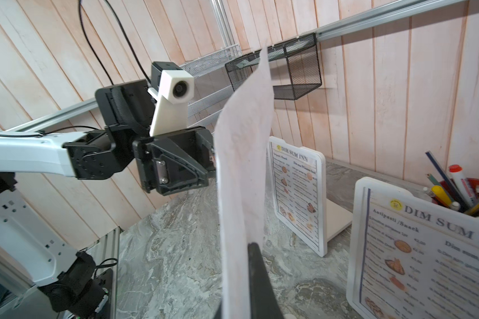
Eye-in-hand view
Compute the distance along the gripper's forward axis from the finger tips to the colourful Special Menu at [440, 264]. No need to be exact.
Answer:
Approx. 0.07 metres.
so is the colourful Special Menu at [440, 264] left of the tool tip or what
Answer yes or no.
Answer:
no
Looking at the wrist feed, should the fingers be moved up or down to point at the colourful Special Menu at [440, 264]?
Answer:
Needs to go down.
